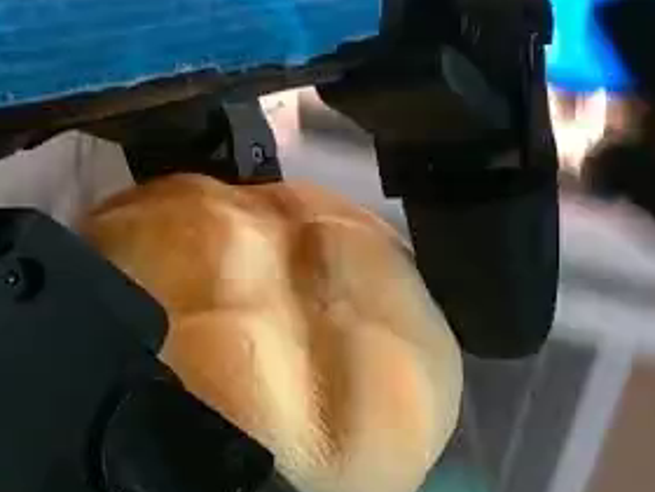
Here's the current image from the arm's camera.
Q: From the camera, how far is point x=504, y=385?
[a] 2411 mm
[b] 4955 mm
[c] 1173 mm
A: c
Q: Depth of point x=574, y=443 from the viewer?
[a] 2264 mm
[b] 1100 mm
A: b
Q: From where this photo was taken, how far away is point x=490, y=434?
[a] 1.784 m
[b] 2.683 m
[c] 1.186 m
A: c
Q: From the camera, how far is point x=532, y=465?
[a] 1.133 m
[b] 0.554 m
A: a
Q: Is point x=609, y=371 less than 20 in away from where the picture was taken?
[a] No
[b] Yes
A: a
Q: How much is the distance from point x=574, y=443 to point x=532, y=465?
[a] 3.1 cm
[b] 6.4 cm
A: b
